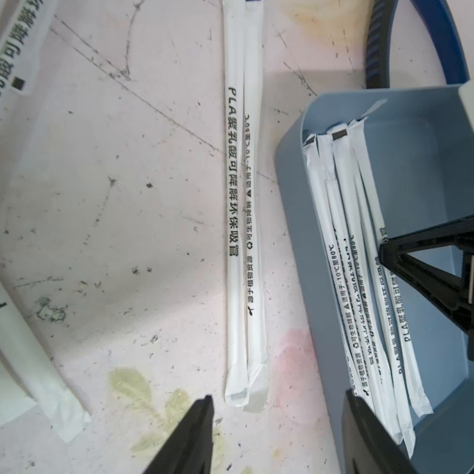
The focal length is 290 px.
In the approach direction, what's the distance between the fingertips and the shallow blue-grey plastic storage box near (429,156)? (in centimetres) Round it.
20cm
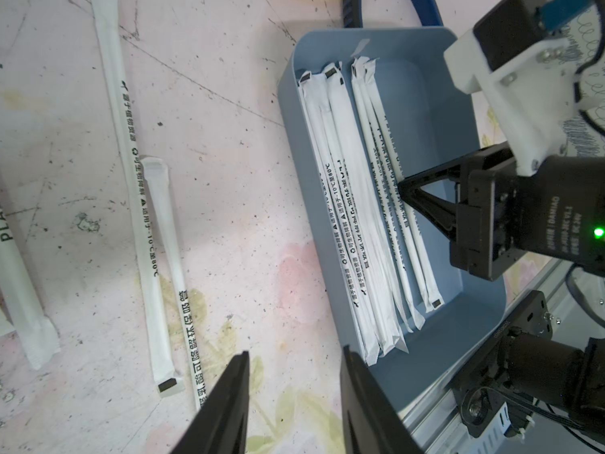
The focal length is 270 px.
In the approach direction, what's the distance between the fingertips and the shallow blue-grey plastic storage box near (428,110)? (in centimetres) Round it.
24cm
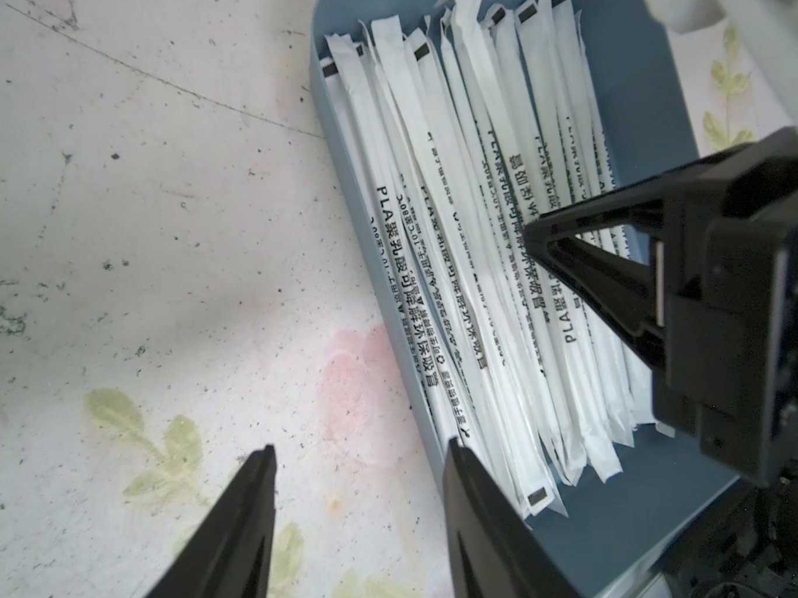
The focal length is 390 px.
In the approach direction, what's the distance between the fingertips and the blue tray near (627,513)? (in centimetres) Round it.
6cm
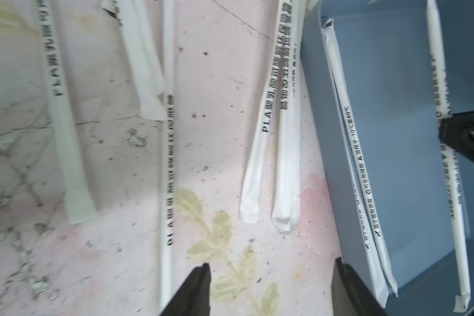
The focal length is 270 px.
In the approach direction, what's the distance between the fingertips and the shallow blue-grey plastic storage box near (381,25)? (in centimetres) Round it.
21cm
